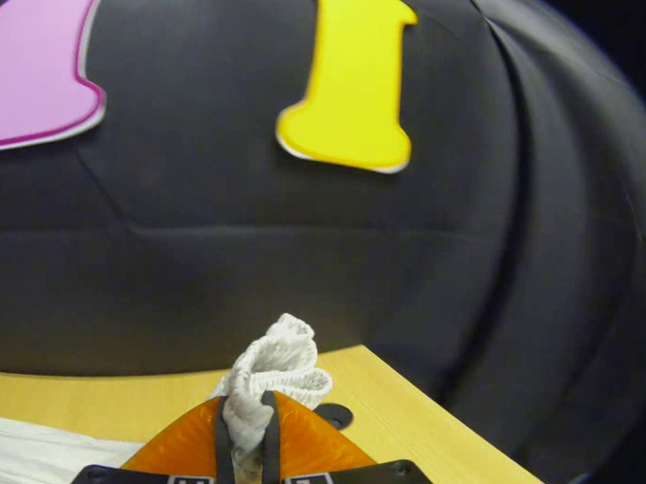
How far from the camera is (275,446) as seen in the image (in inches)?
3.04

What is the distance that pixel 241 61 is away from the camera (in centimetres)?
24.4

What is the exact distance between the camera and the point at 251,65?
251mm

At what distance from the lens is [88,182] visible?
0.209 m

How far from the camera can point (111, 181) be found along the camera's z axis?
222 millimetres

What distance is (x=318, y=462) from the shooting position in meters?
0.069

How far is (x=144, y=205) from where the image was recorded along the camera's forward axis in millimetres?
246

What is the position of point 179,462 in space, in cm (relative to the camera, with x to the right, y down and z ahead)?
(-3.6, 7.3, 5.7)

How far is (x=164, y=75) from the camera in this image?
0.213m

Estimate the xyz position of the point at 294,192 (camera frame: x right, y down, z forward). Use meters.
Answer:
(-0.029, -0.061, 0.322)

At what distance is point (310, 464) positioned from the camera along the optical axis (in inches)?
2.67
